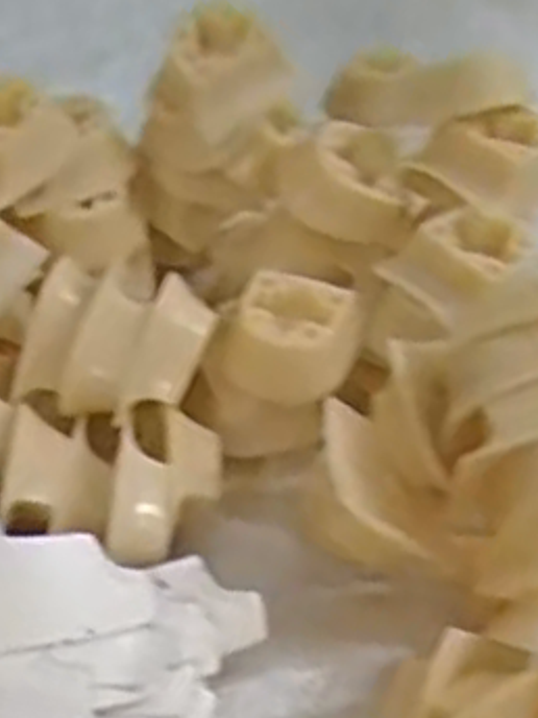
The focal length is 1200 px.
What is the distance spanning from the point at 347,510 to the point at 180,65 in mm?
155

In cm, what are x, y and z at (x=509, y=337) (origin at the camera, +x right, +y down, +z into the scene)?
(6.2, -0.5, 32.4)

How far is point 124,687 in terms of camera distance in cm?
30.3

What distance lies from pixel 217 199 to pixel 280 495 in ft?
0.357

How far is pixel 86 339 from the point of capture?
1.124 ft

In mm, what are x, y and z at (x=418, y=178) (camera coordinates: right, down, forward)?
(47, -57, 405)

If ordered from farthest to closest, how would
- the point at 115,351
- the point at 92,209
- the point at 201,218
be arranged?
the point at 201,218, the point at 92,209, the point at 115,351

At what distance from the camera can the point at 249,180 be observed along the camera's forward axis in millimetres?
413

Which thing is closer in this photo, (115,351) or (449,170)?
(115,351)

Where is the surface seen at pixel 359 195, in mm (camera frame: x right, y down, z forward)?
(28, -50, 392)

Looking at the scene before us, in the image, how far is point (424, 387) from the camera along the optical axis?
0.335m

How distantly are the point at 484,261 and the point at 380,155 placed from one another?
6.5 cm

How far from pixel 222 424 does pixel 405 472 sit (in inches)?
2.57

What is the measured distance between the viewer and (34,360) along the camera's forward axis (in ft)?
1.140

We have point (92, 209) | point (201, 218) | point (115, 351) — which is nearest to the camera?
point (115, 351)

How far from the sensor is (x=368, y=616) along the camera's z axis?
36.1cm

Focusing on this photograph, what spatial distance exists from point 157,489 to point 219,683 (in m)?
0.057

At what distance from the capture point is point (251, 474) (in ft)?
1.292

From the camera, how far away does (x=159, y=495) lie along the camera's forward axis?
33.5cm

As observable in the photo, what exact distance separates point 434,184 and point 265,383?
9.3 cm

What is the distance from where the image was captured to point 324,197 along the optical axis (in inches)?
15.49
